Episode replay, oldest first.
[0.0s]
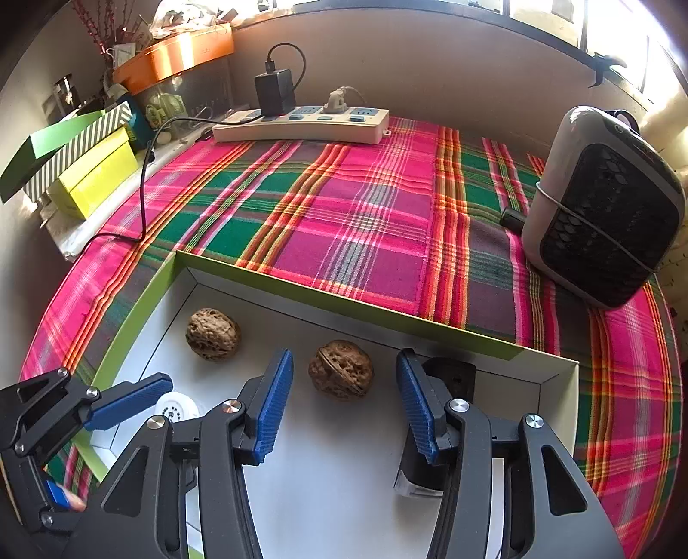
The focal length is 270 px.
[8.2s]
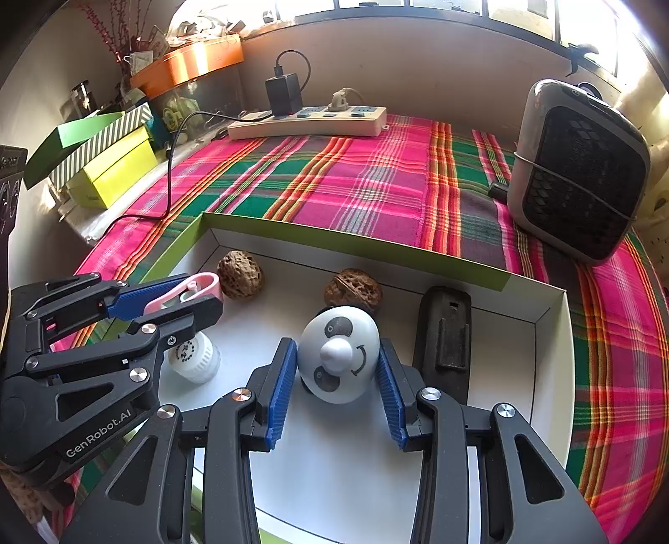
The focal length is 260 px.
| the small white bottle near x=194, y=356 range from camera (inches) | 4.5 |
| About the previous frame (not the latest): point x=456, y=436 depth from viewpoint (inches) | 2.6 |
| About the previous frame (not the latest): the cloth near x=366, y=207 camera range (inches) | 8.1 |
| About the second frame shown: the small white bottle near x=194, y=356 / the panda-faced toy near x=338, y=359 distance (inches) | 2.9 |
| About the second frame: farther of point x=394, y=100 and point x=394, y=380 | point x=394, y=100 |
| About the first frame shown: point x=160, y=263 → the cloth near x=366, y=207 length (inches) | 7.2 |
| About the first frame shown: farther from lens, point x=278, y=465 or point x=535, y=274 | point x=535, y=274 |
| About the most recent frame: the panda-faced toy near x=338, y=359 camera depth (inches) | 4.1 |
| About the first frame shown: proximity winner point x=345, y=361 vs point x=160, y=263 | point x=345, y=361 |
